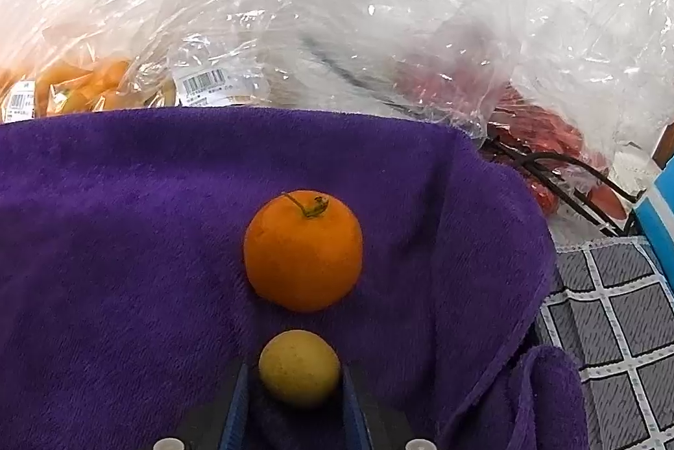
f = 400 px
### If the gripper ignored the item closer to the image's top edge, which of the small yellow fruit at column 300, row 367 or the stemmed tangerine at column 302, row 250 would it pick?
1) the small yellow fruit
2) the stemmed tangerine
1)

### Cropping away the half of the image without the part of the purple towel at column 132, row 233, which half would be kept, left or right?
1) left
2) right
1)

